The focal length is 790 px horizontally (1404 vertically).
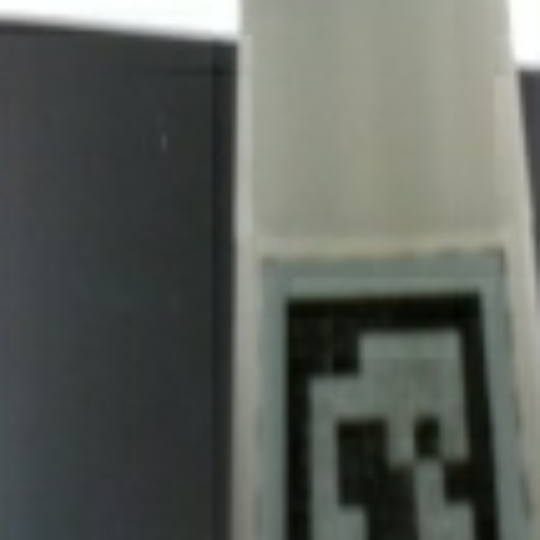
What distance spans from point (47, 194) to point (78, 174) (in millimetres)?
14

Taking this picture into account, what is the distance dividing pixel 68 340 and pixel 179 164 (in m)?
0.082

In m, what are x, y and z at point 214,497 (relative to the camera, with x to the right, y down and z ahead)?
(-0.026, 0.060, 0.378)

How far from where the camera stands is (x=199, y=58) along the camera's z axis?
256 mm

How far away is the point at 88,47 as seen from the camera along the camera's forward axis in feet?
0.855

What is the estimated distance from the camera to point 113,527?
1.313ft

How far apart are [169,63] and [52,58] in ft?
0.125

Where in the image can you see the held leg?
[391,330]

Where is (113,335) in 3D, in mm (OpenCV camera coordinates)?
(-63, 15, 329)

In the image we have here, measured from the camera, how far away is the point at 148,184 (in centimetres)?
28.6

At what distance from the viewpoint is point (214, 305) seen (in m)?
0.313

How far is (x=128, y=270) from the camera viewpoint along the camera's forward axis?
30.9 centimetres

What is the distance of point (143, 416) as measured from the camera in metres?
0.352

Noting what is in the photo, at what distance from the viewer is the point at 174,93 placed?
0.868 ft

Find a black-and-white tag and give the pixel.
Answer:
[396, 471]

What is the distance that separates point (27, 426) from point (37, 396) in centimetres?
1.6
